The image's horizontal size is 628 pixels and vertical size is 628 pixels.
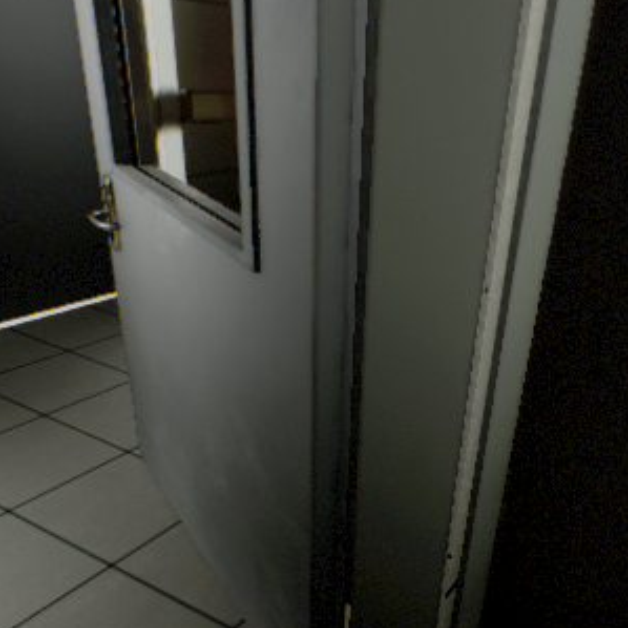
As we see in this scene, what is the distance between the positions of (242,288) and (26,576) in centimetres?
131

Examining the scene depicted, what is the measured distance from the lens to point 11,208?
397cm

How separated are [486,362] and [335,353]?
0.29m

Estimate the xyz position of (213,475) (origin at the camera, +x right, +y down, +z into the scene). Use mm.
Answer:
(-272, 460, 1892)

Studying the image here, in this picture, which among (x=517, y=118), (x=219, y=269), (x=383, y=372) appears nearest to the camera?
(x=517, y=118)

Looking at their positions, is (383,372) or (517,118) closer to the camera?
(517,118)

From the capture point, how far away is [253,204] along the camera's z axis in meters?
1.31

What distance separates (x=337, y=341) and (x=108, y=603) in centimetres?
130

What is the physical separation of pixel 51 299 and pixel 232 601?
8.83 feet

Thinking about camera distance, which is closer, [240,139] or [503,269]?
[503,269]

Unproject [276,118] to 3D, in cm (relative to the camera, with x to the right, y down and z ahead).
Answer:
(-5, -30, 120)

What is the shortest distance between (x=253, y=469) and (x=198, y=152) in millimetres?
3648

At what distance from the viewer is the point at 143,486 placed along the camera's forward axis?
2591 mm

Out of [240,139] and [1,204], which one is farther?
[1,204]

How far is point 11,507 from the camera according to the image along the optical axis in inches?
97.2

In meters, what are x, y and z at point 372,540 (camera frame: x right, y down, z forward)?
(0.11, 0.44, 1.24)

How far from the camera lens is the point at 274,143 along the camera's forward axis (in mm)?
1224

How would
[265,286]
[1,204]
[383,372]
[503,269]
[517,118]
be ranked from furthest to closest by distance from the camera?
[1,204] > [265,286] > [383,372] > [503,269] > [517,118]

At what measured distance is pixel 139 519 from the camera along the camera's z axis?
2.39 m

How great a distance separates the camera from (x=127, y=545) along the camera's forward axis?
226 cm

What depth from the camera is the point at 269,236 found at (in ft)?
4.25

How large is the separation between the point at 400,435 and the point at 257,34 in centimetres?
68

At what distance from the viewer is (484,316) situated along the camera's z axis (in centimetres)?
100
